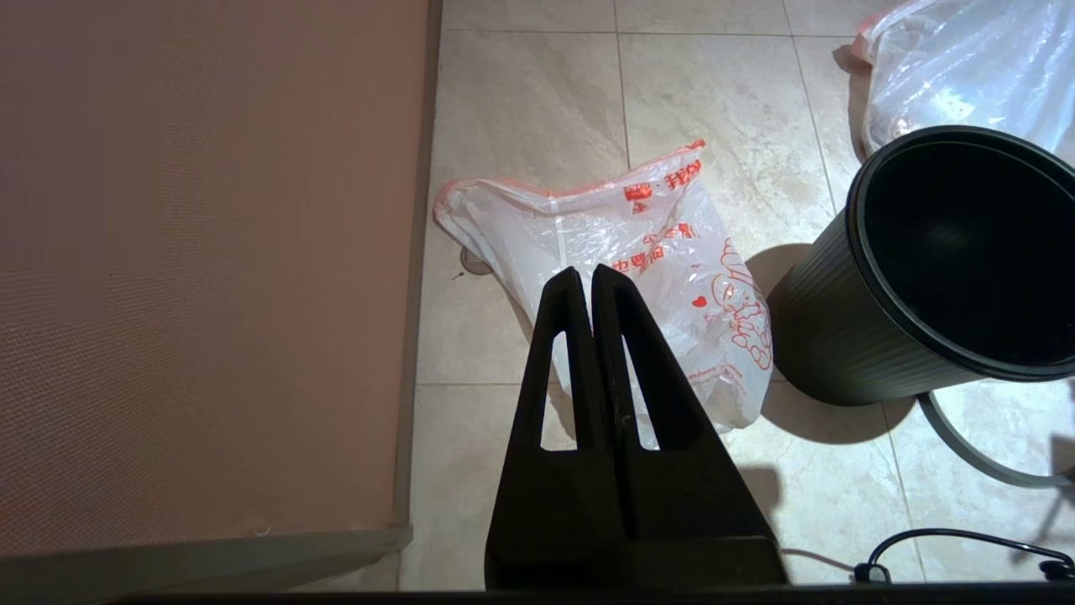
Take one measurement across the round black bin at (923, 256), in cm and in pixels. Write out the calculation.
Real span ≈ 25.0 cm
Endpoints: (910, 134), (938, 388)
Span in the image = √((938 − 910)² + (388 − 134)²) = 256 px
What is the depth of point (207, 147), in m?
0.27
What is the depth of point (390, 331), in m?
0.59
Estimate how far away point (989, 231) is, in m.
0.59
